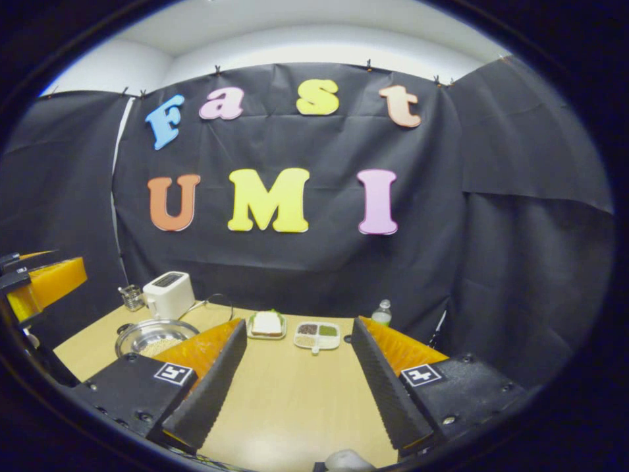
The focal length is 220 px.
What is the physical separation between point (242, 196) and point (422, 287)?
0.970m

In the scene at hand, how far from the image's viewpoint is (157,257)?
0.807 m

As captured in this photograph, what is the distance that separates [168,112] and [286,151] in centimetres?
74.4

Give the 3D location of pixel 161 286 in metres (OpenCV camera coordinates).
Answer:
(-0.574, 0.214, 0.624)

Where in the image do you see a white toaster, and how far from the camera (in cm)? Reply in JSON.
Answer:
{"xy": [168, 295], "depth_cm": 61.7}

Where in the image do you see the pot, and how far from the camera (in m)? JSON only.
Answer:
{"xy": [155, 335], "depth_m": 0.467}

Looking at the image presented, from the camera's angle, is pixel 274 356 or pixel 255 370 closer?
pixel 255 370

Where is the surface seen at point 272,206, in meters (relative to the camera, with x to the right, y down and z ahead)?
(-0.183, -0.146, 0.904)

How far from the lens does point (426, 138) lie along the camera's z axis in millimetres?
769

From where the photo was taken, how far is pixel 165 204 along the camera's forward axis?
0.803 meters

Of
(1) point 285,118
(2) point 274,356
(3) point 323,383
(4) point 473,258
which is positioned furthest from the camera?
(1) point 285,118

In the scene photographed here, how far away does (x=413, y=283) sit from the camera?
35.25 inches

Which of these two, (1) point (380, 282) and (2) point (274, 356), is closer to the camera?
(2) point (274, 356)

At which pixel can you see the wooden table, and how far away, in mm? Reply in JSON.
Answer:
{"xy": [297, 401], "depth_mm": 382}

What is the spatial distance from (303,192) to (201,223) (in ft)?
1.600

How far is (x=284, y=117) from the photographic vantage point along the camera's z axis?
0.847 metres

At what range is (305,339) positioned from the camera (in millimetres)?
645

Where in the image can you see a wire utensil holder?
(132, 298)

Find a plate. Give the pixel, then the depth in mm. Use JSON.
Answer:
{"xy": [268, 337], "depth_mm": 642}

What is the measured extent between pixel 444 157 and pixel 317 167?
60.2cm

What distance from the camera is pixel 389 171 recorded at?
2.728ft

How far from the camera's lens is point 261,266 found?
3.003 ft
